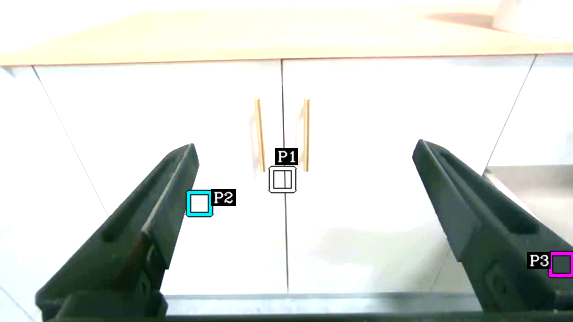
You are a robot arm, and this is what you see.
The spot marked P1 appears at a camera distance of 23.3 in.
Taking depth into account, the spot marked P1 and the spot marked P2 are 7.6 in apart.
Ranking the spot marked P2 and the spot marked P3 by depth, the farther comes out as the spot marked P2.
